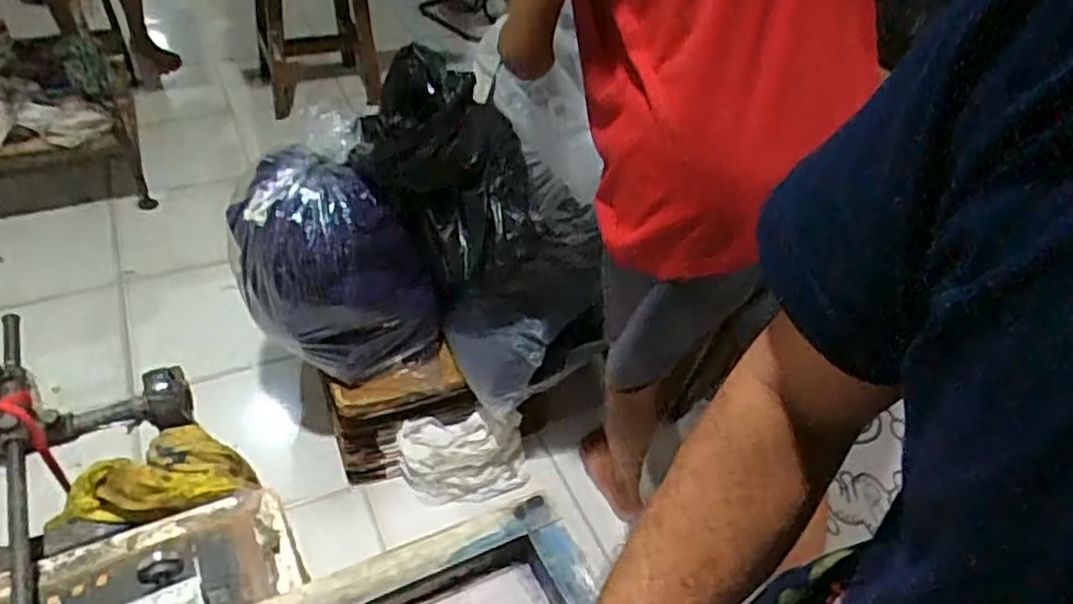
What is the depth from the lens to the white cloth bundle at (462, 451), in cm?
150.9
